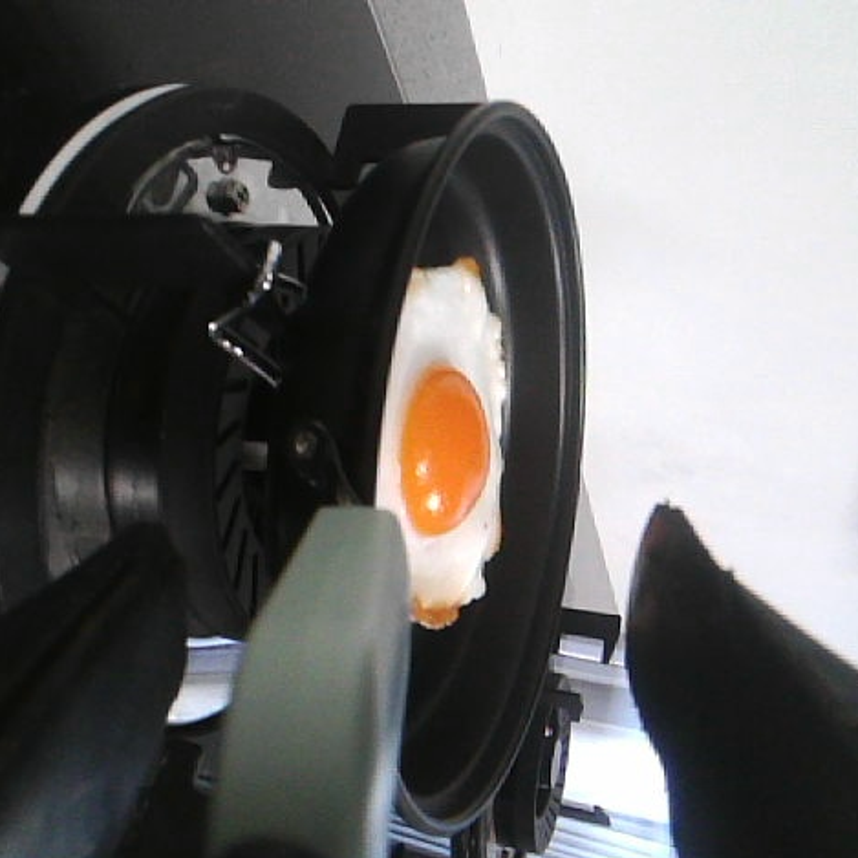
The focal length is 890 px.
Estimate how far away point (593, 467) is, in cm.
81.5
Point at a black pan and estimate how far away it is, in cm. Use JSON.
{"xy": [478, 193], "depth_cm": 23.9}
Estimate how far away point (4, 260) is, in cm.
15.9
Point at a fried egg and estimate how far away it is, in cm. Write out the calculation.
Pixel: (438, 474)
Edges: (432, 628), (450, 266)
Span in pixels = sqrt((450 - 432)^2 + (628 - 266)^2) = 362 px
Actual span: about 9.0 cm
Depth = focal length * actual span / span in pixels = 890 * 9.0 / 362 = 22.1 cm
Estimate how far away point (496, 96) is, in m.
0.477
